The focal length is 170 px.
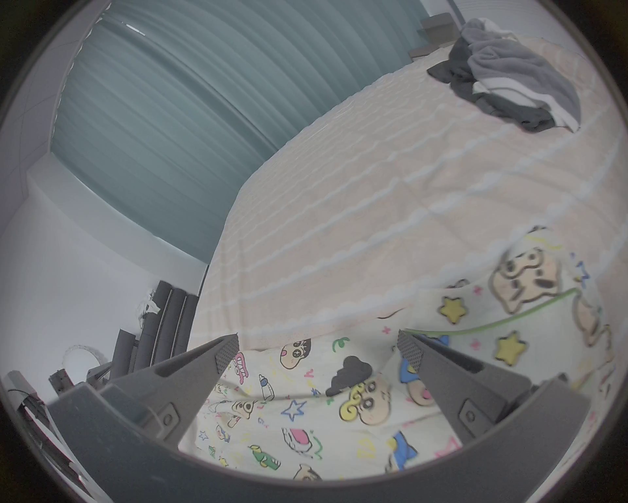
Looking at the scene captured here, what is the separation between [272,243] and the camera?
1.243ft

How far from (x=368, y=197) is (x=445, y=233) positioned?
13.2cm

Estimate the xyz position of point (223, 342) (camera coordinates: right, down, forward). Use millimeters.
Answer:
(-45, 45, 72)

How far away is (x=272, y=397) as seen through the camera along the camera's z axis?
0.169m

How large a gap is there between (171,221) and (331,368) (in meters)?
2.060

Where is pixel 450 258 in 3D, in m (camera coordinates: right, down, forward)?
(0.134, 0.007, 0.138)

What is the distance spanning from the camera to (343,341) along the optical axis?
16.3cm

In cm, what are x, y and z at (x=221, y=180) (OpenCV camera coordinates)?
(-80.2, -61.5, 129.7)

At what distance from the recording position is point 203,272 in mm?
1939

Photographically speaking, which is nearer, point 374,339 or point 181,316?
point 374,339

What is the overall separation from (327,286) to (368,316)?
0.071m

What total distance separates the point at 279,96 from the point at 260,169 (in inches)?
21.48

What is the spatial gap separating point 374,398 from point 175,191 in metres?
1.896

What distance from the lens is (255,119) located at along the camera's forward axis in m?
0.981

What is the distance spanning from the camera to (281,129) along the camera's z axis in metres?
1.065

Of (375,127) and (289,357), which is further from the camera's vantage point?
(375,127)

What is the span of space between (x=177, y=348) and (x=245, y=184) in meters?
1.698

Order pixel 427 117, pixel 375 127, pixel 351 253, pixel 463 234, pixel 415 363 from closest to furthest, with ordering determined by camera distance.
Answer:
pixel 415 363 → pixel 463 234 → pixel 351 253 → pixel 427 117 → pixel 375 127

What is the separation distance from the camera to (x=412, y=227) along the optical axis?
0.596 ft

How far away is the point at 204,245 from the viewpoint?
1.797 meters

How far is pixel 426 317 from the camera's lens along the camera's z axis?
0.117 metres

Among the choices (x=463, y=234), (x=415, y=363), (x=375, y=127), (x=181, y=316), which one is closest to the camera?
(x=415, y=363)

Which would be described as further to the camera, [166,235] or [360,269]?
[166,235]
